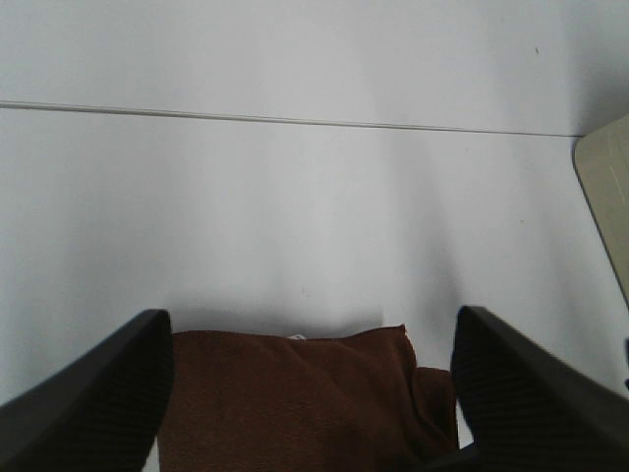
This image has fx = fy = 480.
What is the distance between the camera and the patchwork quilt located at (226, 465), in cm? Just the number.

not in the image

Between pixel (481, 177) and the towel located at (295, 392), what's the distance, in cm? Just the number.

27.1

